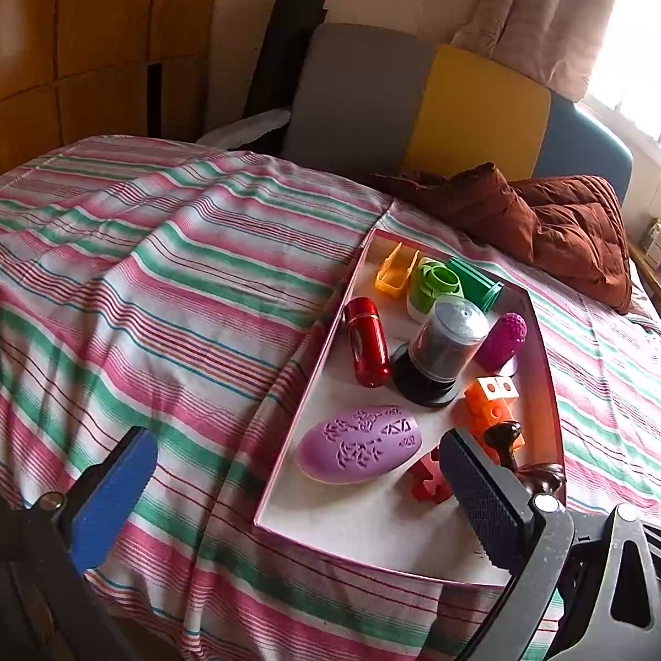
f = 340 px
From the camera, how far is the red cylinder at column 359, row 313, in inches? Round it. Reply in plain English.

From the lens, the red cylinder at column 359, row 313 is about 10 in away.

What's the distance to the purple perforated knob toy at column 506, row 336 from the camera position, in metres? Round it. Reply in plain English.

The distance between the lens and the purple perforated knob toy at column 506, row 336 is 0.24 m.

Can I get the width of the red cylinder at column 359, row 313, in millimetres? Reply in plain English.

The red cylinder at column 359, row 313 measures 25 mm across.

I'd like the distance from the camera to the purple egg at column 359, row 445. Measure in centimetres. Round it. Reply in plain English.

The distance between the lens and the purple egg at column 359, row 445 is 17 cm.

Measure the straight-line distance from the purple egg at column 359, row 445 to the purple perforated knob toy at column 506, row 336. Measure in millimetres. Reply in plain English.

The direct distance between the purple egg at column 359, row 445 and the purple perforated knob toy at column 506, row 336 works out to 171 mm.

